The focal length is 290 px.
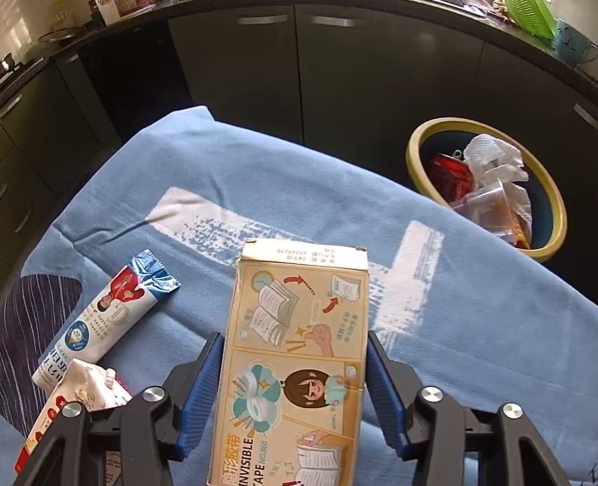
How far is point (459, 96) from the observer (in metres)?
0.51

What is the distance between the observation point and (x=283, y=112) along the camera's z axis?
77.2cm

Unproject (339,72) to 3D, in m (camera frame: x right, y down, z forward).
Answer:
(0.096, -0.405, 0.598)

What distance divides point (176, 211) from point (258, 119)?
72.4 centimetres

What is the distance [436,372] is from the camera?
14.1 cm

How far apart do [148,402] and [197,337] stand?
0.308ft

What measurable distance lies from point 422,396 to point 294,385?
0.161ft

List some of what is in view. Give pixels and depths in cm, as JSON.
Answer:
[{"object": "blue-and-white snack wrapper", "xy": [106, 322], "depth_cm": 14.6}, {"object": "blue tablecloth", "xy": [483, 336], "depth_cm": 14.9}, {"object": "white-and-red packet", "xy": [78, 380], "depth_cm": 11.3}, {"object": "yellow-rimmed trash bin", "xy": [417, 147], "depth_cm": 30.9}]

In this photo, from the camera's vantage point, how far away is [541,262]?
0.23 metres

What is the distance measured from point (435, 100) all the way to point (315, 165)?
507 millimetres

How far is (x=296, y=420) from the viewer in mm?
93

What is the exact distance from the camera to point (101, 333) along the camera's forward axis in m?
0.14

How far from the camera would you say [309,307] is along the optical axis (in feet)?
0.38

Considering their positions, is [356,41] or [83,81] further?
[83,81]

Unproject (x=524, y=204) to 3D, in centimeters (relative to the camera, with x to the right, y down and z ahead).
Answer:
(30.4, -5.9, 30.3)

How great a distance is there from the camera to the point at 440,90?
20.42 inches

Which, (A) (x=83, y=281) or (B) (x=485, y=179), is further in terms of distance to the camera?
(B) (x=485, y=179)

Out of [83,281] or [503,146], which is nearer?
[83,281]
